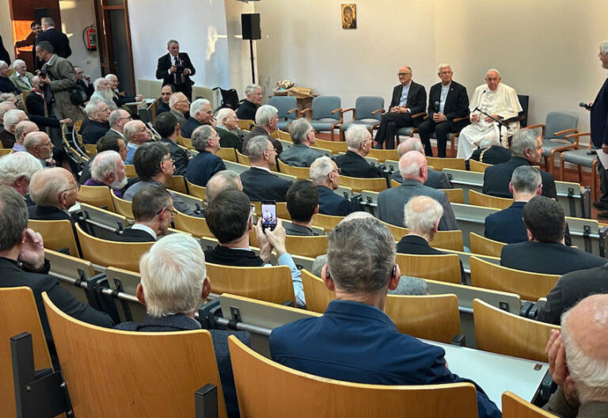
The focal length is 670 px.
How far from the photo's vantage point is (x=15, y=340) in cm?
229

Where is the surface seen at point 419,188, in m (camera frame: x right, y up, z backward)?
(0.84, 0.15, -4.86)

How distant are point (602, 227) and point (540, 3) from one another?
6.09 m

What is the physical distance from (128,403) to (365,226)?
944mm

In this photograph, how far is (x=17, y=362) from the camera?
2.31 metres

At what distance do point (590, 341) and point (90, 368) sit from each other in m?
1.51

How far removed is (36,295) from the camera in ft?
9.07

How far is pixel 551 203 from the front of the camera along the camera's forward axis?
3.58 m

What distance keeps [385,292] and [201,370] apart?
24.8 inches

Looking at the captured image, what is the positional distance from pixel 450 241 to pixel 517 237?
0.49m

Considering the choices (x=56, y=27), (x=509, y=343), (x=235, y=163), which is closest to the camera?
(x=509, y=343)

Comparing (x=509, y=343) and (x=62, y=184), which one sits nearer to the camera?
(x=509, y=343)

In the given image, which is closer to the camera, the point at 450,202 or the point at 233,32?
the point at 450,202

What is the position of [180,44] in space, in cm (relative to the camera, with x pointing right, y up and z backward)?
(-245, 325, -1329)

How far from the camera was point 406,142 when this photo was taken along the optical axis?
6273 millimetres

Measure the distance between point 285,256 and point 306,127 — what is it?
12.0 ft

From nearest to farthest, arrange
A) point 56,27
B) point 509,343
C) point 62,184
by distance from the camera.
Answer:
point 509,343
point 62,184
point 56,27

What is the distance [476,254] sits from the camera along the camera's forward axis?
14.0 ft

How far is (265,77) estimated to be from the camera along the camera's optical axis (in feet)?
45.4

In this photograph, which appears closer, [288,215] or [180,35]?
[288,215]

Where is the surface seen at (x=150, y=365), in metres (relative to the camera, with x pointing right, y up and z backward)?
(-0.48, -0.48, -2.08)

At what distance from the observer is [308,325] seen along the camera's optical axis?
2102mm

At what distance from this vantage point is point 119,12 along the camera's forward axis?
1477cm
